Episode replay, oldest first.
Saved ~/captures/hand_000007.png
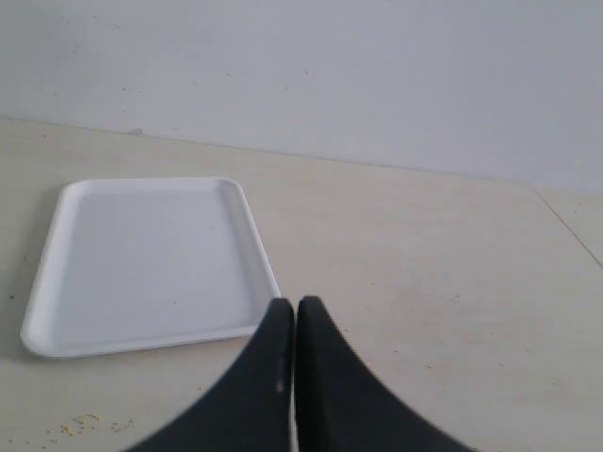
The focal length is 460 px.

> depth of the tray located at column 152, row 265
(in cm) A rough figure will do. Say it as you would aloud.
forty-three centimetres
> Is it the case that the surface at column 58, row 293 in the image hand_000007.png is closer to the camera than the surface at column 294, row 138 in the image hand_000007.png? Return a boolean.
true
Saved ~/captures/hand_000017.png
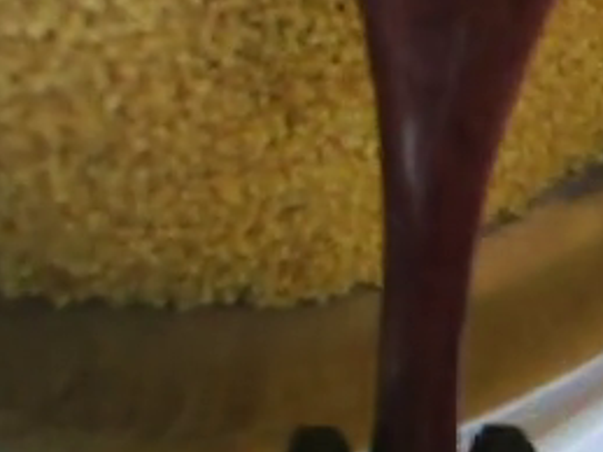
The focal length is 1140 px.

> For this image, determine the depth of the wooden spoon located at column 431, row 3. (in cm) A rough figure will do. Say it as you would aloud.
nine centimetres
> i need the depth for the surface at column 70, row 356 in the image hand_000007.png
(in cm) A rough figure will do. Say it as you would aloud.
thirty-two centimetres
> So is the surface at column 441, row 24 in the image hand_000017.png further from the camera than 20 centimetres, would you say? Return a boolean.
false
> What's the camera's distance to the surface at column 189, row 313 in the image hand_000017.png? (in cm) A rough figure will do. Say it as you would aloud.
thirteen centimetres
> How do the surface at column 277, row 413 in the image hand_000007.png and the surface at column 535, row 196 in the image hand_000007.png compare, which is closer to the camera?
the surface at column 277, row 413 in the image hand_000007.png
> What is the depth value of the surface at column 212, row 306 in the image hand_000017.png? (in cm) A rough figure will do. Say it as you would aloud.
thirteen centimetres
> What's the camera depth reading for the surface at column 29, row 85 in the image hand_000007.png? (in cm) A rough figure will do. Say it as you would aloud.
sixty-four centimetres
